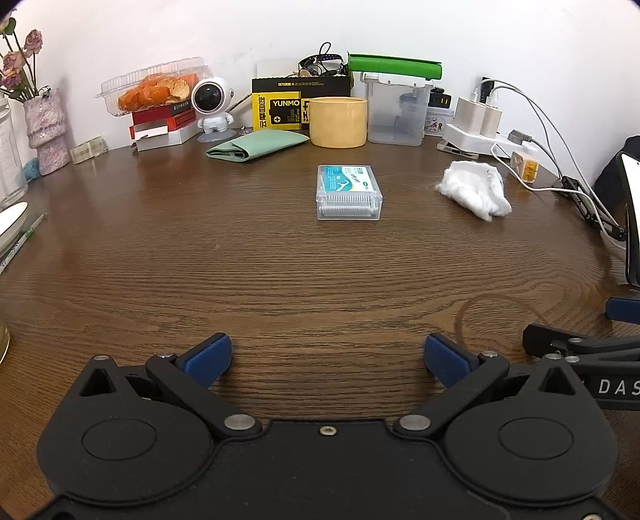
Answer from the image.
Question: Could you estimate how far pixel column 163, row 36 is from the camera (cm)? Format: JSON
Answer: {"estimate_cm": 45.4}

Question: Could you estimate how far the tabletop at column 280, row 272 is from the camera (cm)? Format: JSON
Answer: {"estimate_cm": 20.4}

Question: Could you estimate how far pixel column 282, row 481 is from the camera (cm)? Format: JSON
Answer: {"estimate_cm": 4.2}

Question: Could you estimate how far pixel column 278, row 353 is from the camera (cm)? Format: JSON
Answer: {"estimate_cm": 15.2}

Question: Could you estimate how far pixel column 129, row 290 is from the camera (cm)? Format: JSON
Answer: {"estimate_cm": 18.6}

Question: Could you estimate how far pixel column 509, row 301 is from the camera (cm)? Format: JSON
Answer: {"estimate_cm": 17.9}

